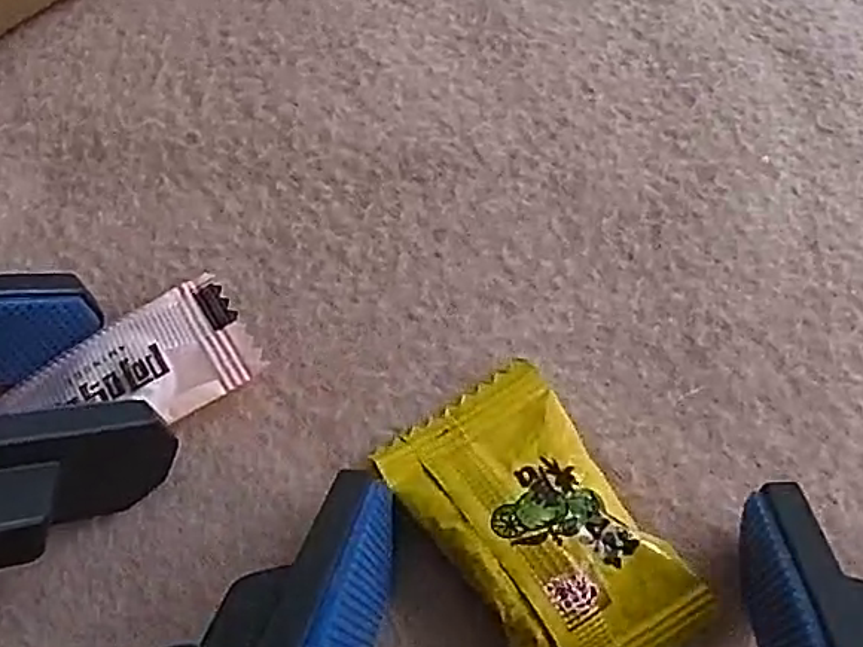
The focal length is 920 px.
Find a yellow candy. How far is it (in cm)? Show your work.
Position in the image: (499, 479)
Opposite edges: (475, 588), (614, 490)
Size in pixels = √((614 − 475)² + (588 − 490)²) = 170 px
Real size ≈ 2.2 cm
Distance from the camera = focal length × real size / size in pixels = 920 × 2.2 / 170 = 11.9 cm
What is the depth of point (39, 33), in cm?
16.9
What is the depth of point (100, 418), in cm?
10.9
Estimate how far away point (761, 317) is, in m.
0.14
